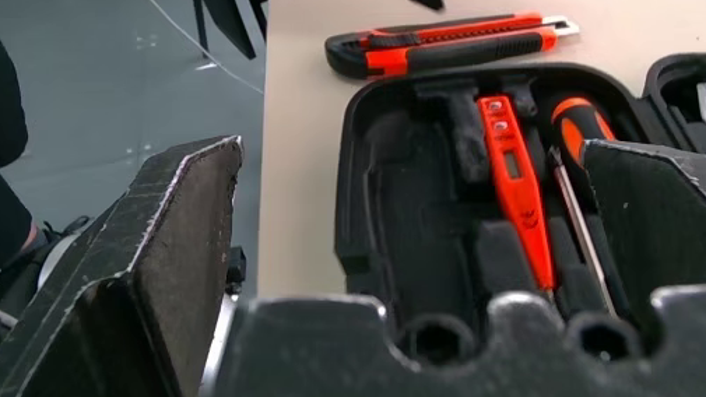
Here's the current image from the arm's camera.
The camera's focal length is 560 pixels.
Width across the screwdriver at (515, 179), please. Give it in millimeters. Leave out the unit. 19
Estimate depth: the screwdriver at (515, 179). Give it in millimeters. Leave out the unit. 244
